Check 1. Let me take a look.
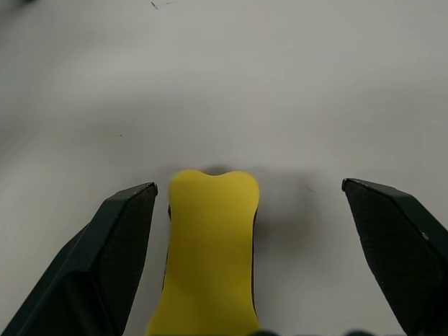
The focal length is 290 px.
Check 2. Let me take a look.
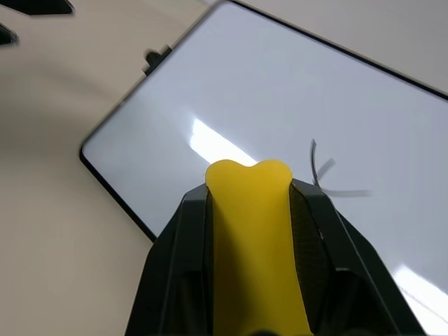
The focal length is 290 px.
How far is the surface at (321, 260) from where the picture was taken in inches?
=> 2.6
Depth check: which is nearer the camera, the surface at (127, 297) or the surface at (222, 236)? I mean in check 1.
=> surface at (127, 297)
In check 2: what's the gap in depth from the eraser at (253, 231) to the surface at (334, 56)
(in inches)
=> 4.7
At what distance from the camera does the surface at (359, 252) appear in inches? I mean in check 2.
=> 2.5
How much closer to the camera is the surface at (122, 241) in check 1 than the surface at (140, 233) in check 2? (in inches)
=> 5.4
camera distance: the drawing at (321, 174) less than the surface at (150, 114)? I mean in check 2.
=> yes
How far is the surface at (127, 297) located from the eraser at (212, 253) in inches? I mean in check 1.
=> 1.4
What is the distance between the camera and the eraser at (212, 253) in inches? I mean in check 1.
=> 4.1
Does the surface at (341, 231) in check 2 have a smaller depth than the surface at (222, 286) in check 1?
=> yes
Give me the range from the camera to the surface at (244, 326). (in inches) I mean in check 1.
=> 3.5
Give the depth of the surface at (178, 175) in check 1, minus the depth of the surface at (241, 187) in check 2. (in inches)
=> 0.9
